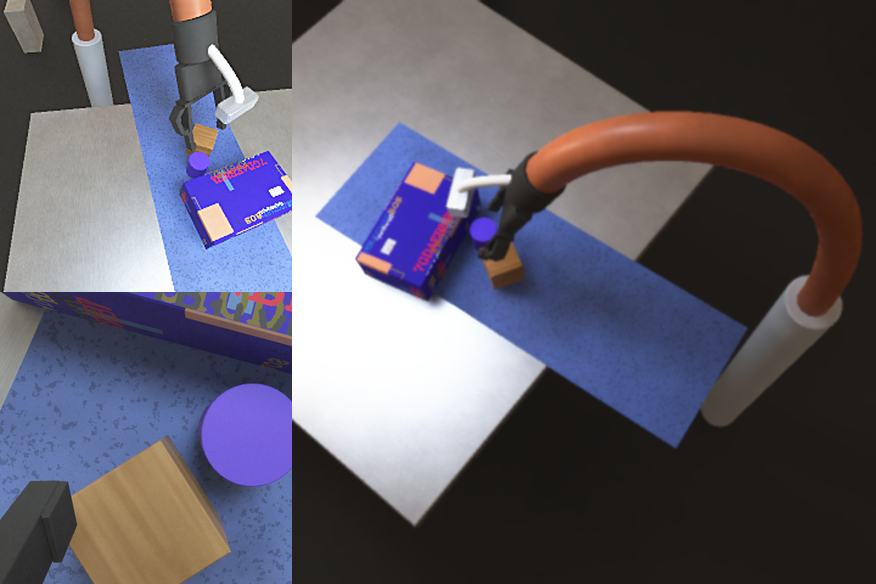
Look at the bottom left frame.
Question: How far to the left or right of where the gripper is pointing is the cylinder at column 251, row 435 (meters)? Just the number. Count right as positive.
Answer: +0.023

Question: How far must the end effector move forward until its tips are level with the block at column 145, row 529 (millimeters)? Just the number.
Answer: 25

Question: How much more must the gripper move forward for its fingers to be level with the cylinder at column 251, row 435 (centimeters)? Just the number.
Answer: 4.6

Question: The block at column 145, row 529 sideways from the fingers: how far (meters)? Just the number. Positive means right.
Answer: -0.020

